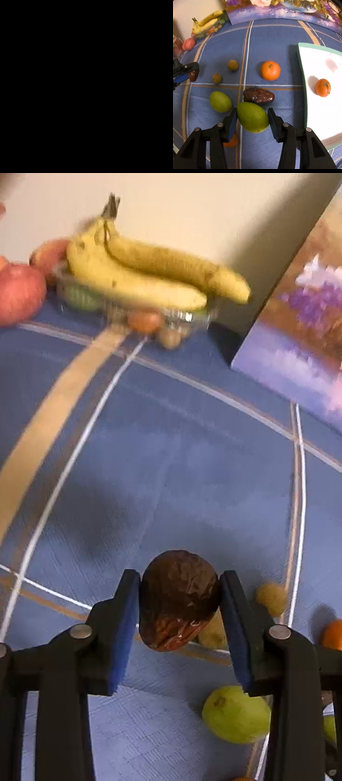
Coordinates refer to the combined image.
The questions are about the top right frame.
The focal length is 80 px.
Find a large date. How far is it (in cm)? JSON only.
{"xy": [259, 97], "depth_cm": 13.0}
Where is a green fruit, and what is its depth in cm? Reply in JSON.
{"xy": [253, 118], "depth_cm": 9.5}
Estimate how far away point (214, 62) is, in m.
0.213
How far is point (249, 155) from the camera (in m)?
0.124
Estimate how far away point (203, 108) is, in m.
0.180
